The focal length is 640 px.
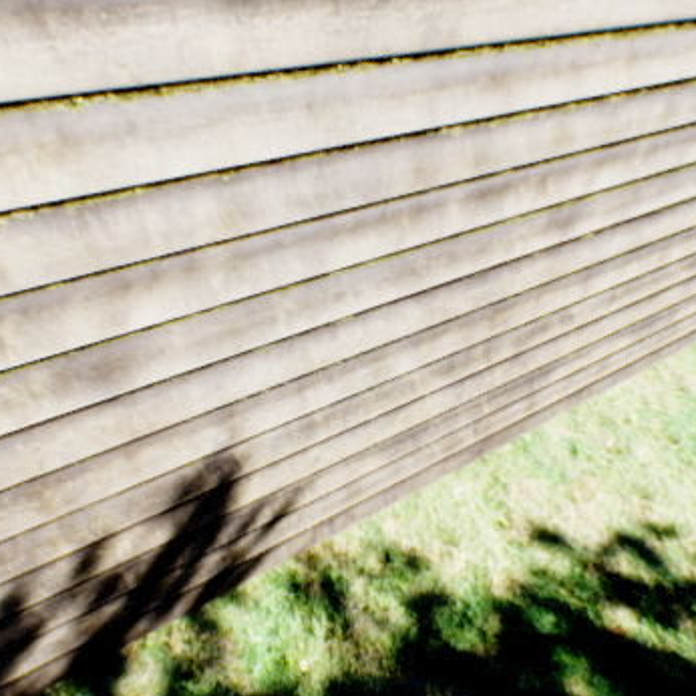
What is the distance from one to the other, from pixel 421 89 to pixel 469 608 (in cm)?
260

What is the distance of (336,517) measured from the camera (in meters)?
3.47

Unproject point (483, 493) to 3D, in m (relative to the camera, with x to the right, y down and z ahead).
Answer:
(0.84, 0.91, 3.94)

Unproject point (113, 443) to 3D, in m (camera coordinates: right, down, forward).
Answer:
(-0.78, 0.33, 2.13)

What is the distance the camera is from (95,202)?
5.23 feet

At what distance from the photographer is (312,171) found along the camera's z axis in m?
1.93

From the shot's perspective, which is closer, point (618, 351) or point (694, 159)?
point (694, 159)

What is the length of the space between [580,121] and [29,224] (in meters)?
2.02

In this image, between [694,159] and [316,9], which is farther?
[694,159]

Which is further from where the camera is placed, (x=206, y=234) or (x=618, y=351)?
(x=618, y=351)

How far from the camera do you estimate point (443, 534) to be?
12.1ft

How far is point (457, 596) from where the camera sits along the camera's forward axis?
3.40 meters

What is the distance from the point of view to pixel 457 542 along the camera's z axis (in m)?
3.65

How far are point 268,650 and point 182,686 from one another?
428mm

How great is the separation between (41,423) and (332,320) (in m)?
1.05

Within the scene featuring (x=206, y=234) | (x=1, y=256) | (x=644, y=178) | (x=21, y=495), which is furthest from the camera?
(x=644, y=178)

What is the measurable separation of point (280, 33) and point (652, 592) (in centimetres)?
345

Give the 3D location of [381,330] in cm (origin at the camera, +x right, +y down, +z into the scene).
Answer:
(13, -6, 263)

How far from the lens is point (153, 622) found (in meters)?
3.01

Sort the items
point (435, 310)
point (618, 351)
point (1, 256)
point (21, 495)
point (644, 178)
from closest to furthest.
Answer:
1. point (1, 256)
2. point (21, 495)
3. point (435, 310)
4. point (644, 178)
5. point (618, 351)

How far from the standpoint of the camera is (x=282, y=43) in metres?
1.63

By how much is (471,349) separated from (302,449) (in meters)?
0.98

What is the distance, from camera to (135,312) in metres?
1.86
